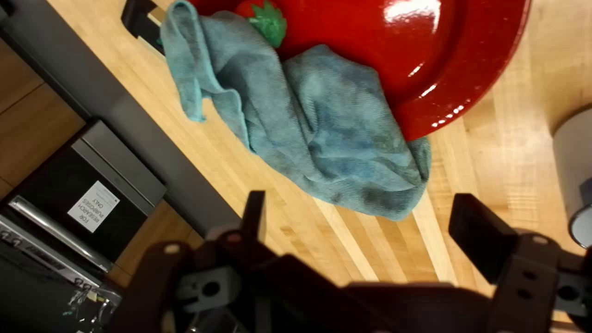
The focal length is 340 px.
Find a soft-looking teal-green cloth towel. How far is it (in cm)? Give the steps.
Position in the image: (303, 109)
Endpoints: (164, 44), (428, 174)
Apparent size = √((428 − 164)² + (174 − 44)²) = 294 px
Physical size ≈ 27.9 cm
Distance from the camera = focal length × physical size / apparent size = 340 × 27.9 / 294 = 32.3 cm
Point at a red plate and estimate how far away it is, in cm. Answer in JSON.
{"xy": [436, 44], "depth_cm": 26.6}
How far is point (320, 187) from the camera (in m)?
0.425
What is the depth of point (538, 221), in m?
0.379
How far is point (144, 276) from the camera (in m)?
0.093
